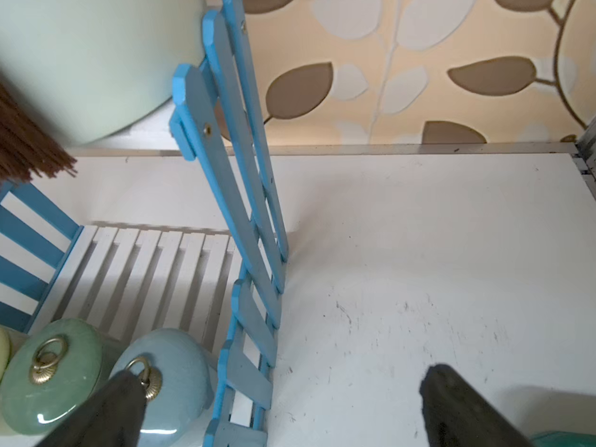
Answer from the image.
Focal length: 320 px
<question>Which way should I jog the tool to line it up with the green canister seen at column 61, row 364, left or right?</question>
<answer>left</answer>
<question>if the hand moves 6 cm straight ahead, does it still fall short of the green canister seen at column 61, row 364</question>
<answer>yes</answer>
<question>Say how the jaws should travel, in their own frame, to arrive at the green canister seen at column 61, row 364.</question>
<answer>left: 17.3 cm; down: 13.0 cm; forward: 11.1 cm</answer>
